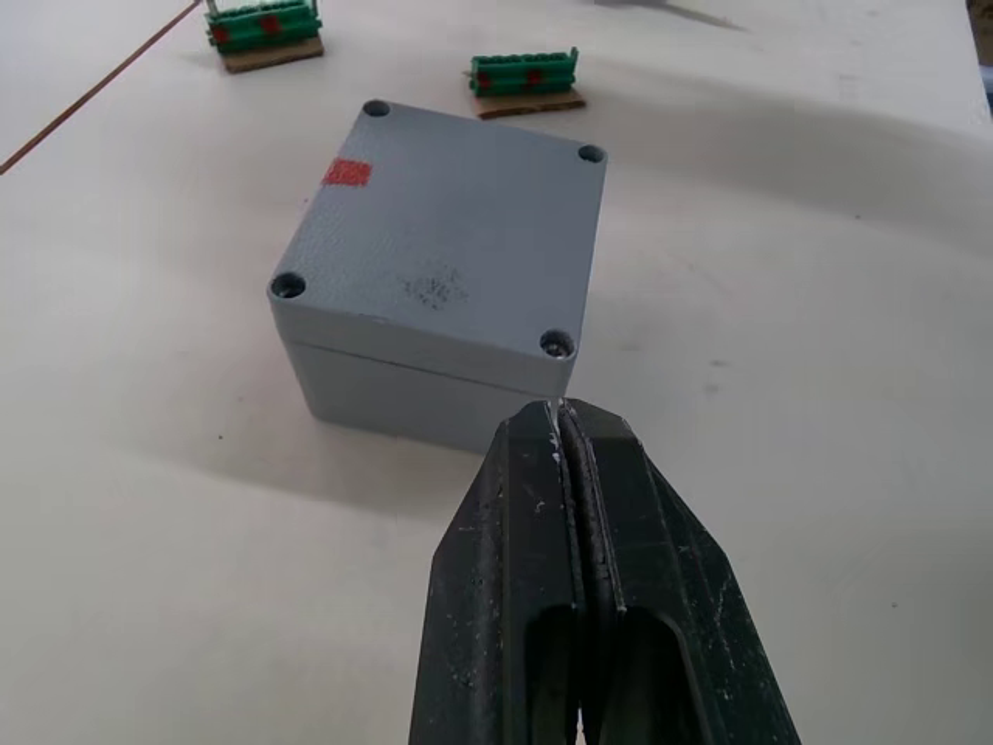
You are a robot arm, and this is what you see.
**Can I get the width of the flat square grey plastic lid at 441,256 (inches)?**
2.8in

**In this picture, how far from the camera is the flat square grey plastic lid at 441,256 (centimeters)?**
14.7cm

